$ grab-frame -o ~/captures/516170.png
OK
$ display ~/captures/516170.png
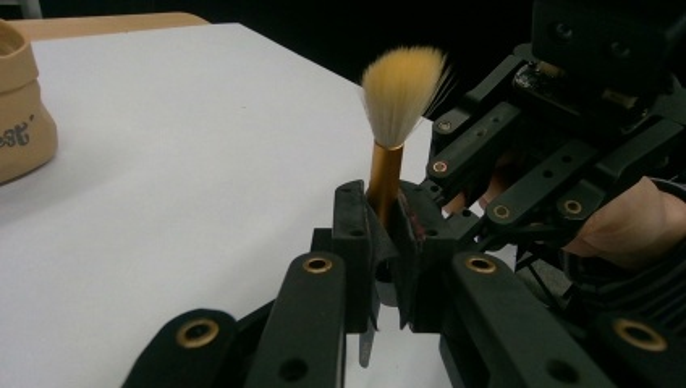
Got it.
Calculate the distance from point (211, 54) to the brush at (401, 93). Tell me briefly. From point (211, 54) to the brush at (401, 93) it is 43.2 cm.
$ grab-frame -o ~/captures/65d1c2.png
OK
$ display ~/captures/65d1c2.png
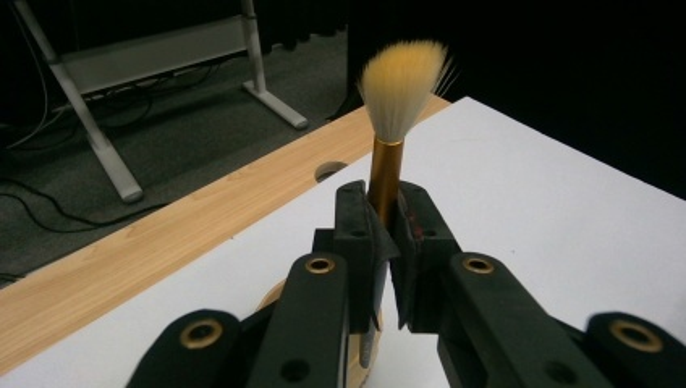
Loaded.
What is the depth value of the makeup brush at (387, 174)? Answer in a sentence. The z-distance from the camera to the makeup brush at (387, 174) is 9.4 cm.
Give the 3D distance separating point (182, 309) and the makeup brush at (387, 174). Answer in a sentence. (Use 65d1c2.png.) The straight-line distance between point (182, 309) and the makeup brush at (387, 174) is 25.4 cm.
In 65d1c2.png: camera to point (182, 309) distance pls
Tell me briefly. Measured from the camera, point (182, 309) is 28.1 cm away.
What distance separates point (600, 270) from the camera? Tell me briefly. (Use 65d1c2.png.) The distance between the lens and point (600, 270) is 31.8 cm.
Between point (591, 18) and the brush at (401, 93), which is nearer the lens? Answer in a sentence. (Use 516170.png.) Of the brush at (401, 93) and point (591, 18), the one in front from the camera's view is the brush at (401, 93).
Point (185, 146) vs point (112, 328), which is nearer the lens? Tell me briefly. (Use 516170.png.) Depth-wise, of point (185, 146) and point (112, 328), the nearer is point (112, 328).
